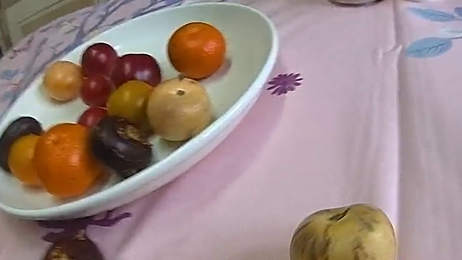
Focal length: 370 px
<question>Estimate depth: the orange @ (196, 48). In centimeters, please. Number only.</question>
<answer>25.3</answer>
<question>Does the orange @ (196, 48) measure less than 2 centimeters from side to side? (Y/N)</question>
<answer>N</answer>
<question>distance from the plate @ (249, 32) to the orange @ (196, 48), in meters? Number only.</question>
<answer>0.048</answer>
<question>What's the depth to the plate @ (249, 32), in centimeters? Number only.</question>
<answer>27.5</answer>
